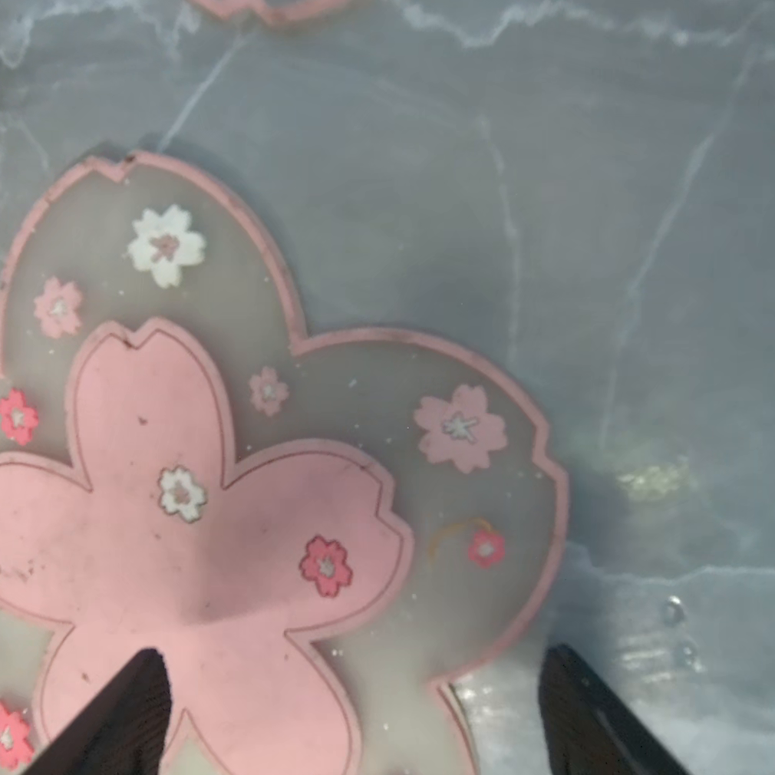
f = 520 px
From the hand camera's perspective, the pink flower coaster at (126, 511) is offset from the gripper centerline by 1.5 cm up.
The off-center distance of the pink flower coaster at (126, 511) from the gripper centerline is 4.6 cm to the left.
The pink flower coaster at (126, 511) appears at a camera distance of 11.0 cm.
